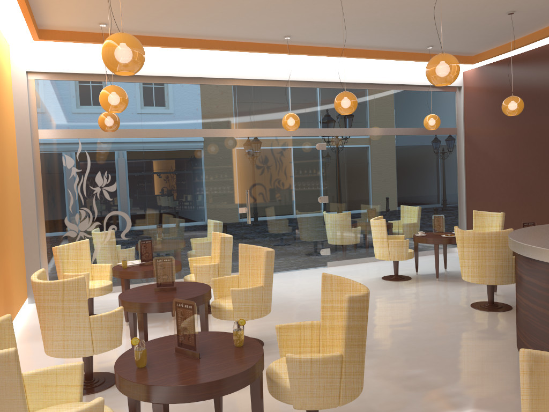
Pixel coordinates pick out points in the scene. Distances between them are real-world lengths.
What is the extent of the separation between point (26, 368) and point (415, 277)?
574 cm

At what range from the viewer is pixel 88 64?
741 cm

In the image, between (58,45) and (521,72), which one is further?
(521,72)

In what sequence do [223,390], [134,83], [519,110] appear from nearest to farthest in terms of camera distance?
[223,390], [519,110], [134,83]

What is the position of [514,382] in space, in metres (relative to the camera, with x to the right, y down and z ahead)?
(1.91, 1.41, 3.79)

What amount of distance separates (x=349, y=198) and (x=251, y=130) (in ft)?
7.69

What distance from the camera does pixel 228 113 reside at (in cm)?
832

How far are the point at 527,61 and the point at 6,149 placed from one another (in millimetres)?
8539

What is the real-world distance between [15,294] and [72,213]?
1637 millimetres

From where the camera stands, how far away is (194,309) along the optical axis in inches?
109

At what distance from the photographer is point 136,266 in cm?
612

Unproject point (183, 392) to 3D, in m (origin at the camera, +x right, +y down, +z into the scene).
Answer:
(-0.46, 0.94, 2.41)

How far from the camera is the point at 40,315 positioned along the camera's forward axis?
3.85m

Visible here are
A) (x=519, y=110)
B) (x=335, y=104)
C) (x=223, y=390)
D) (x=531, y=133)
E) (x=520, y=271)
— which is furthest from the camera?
(x=531, y=133)

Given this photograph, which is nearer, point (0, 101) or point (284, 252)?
point (0, 101)

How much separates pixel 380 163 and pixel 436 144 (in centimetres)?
144

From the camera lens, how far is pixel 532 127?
848 cm

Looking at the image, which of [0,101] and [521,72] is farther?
[521,72]

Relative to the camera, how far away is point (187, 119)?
807cm

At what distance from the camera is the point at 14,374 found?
81.0 inches

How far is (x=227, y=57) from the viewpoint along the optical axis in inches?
322

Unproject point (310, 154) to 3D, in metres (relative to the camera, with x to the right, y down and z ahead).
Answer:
(0.67, -0.97, 8.90)

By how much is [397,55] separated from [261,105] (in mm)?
2744
